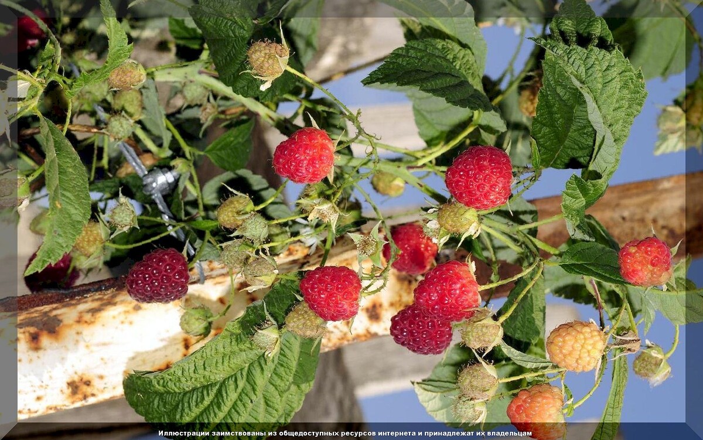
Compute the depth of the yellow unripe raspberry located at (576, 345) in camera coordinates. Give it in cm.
The depth is 26.8 centimetres.
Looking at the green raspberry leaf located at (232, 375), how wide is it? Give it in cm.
Just about 3.6 centimetres.
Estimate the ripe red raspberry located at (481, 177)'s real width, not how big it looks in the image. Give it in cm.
Approximately 2.0 centimetres.
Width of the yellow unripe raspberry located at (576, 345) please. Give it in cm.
I'd say 1.8 centimetres.
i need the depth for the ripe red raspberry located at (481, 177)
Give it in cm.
Estimated at 26.4 centimetres.
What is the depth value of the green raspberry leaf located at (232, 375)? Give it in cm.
It's 30.5 centimetres away.
